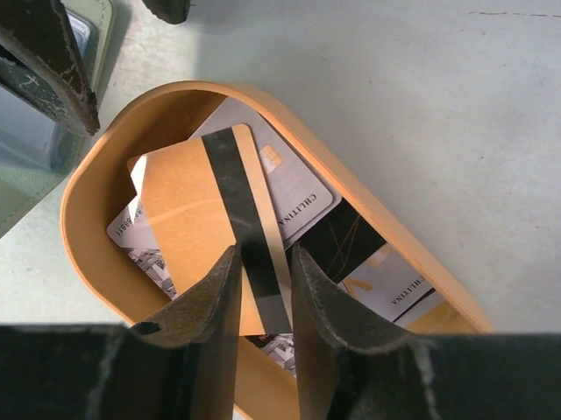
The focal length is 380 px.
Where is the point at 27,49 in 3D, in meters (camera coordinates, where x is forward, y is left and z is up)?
(0.071, 0.049, 0.031)

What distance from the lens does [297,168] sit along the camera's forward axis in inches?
5.45

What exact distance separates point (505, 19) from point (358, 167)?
0.245 ft

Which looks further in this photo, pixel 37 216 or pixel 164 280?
pixel 37 216

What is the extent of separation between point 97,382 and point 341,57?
0.145 metres

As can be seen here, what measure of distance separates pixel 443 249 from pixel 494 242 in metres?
0.022

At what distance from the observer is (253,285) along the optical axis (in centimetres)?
15.6

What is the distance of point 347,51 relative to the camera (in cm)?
14.8

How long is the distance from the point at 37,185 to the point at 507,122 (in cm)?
20.5

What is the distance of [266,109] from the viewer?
0.112m

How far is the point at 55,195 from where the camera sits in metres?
0.187

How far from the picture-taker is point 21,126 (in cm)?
16.2

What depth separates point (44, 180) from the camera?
170 mm

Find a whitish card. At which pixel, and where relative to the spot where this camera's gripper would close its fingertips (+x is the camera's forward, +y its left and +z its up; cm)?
(294, 188), offset (-0.8, -1.1, 2.5)

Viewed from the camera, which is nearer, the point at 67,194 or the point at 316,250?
the point at 67,194

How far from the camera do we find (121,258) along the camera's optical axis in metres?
0.166

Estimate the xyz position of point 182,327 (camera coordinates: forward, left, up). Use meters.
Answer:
(0.072, 0.019, -0.023)

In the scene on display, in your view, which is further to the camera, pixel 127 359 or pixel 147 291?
pixel 147 291

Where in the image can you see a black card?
[343, 241]

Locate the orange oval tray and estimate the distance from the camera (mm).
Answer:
(84, 236), 149 mm
